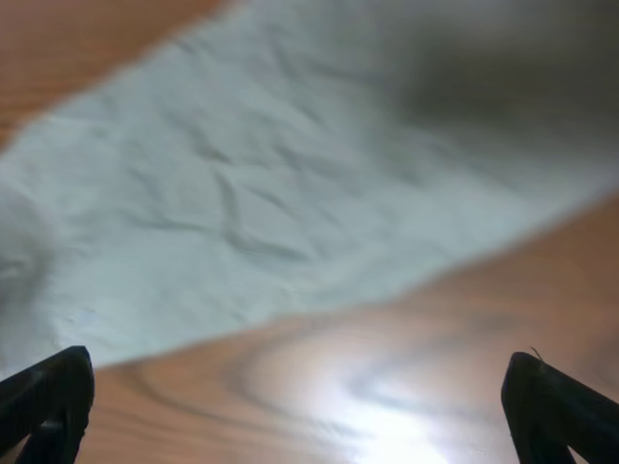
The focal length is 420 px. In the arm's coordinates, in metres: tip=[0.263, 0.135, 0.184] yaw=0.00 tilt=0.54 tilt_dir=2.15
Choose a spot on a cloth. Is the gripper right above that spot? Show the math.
Cloth: pixel (341, 142)
Going straight down, the gripper lands at: (390, 287)
Error right in the image: about -0.034 m
Error up in the image: about 0.099 m
Image right, in the arm's axes = (cos(yaw), sin(yaw)) = (cos(0.00), sin(0.00)) = (1.000, 0.000)
Image up, in the arm's axes = (-sin(yaw), cos(yaw)) = (0.000, 1.000)
Move = error right * image right + error up * image up = -0.034 * (1.000, 0.000) + 0.099 * (0.000, 1.000) = (-0.034, 0.099) m
Target = tip + move = (0.263, 0.135) + (-0.034, 0.099) = (0.229, 0.234) m
Distance to move = sqrt((-0.034)^2 + 0.099^2) = 0.105 m
Lined up (within 0.02 m)? 0.105 >= 0.02, so no
